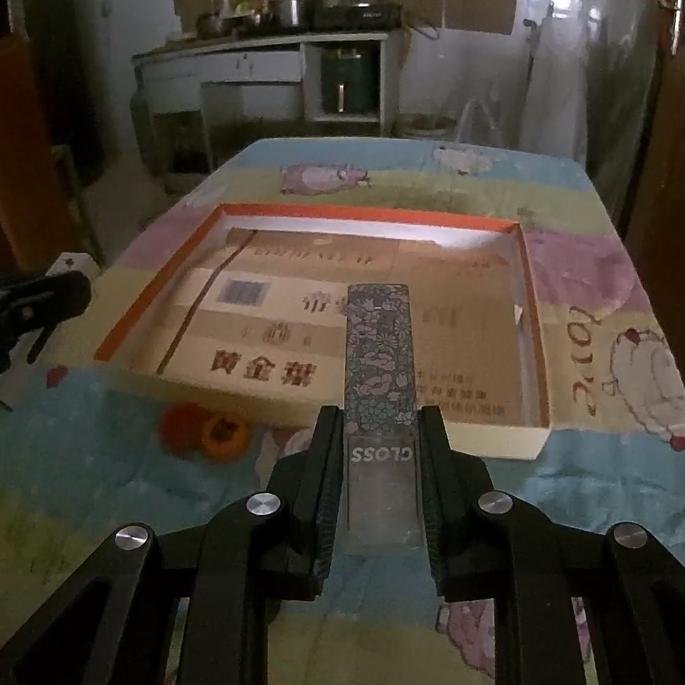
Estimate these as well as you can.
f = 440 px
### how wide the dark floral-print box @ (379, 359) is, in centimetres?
1.9 cm

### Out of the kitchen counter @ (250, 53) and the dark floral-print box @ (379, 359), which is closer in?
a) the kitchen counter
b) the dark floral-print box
b

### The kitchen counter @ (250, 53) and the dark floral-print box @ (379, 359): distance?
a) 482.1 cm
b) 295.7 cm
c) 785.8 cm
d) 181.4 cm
d

